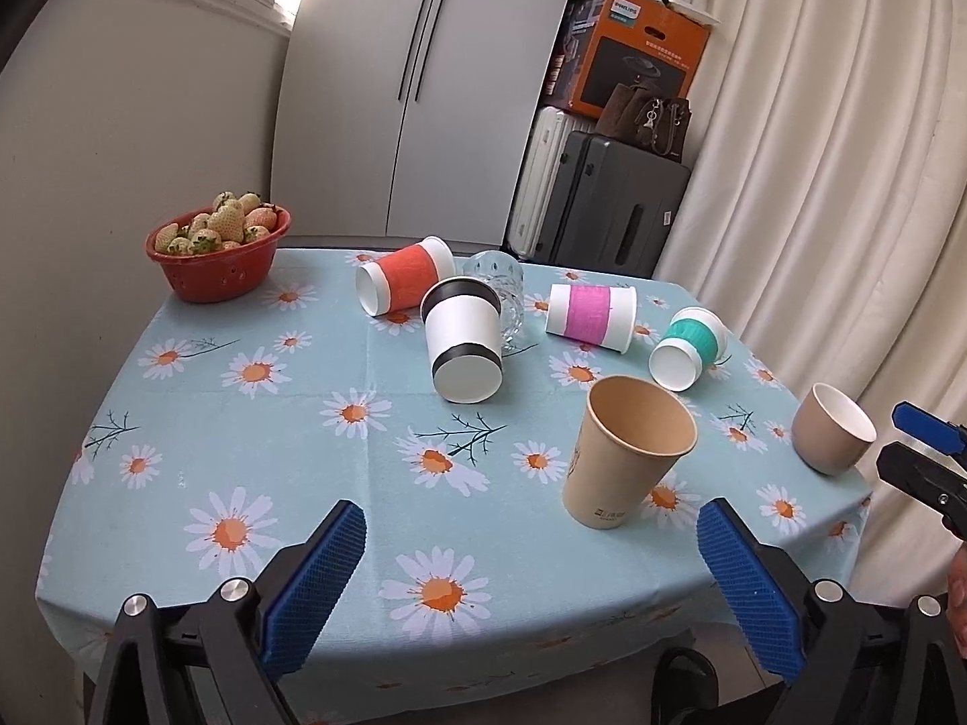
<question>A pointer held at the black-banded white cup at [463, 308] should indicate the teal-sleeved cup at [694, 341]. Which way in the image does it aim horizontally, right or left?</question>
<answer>Right</answer>
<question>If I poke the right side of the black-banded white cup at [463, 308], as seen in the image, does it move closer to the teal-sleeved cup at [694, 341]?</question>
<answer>No</answer>
